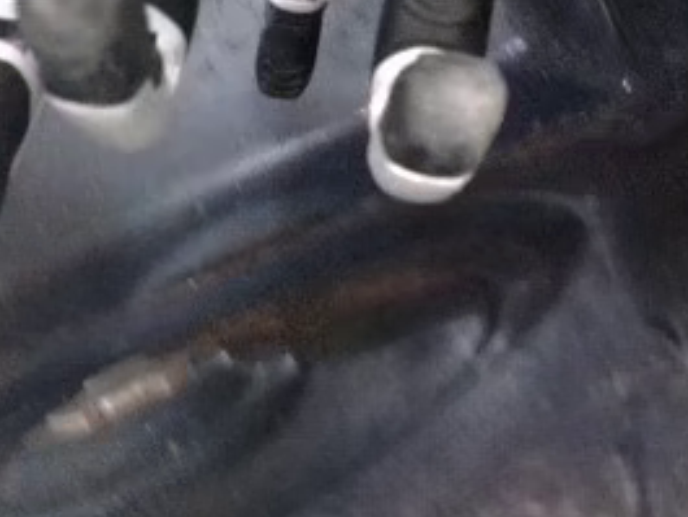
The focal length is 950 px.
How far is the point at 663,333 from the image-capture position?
0.121 m

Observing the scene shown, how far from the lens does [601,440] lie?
0.102 metres

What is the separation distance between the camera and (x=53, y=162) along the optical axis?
0.369m

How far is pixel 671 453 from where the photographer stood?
0.301ft

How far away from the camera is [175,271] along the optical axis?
35.3 centimetres

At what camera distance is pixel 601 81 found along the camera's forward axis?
310 millimetres

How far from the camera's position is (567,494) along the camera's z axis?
0.094 m

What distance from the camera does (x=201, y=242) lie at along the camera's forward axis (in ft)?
1.153
